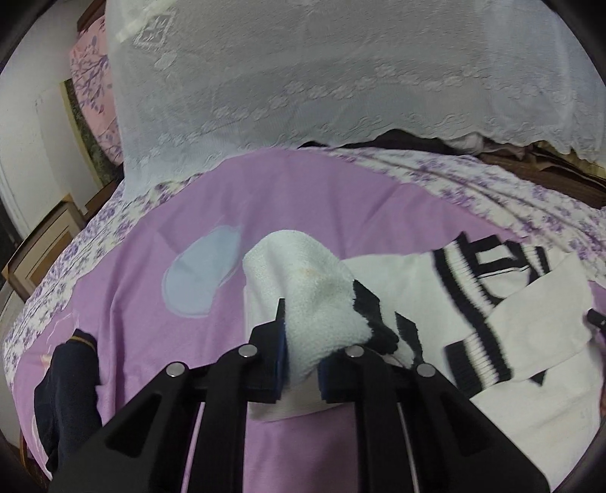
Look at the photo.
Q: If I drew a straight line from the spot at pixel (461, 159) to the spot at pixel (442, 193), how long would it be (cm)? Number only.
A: 19.2
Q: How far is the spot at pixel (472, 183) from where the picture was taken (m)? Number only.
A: 0.354
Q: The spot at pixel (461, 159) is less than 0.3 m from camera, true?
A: No.
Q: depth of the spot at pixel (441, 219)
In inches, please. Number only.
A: 12.6
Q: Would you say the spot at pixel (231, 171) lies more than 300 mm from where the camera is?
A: Yes.
